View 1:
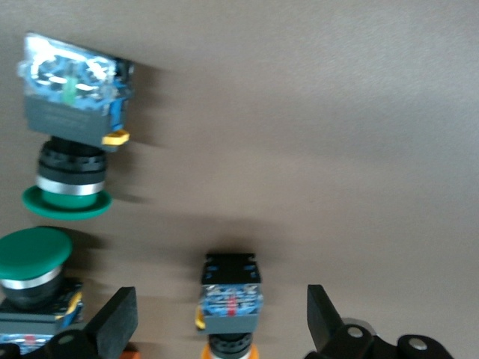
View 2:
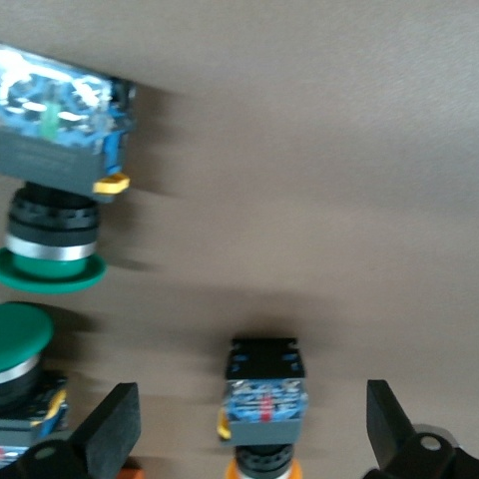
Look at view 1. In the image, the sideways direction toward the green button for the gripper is left.
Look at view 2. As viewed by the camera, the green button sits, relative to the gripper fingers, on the left.
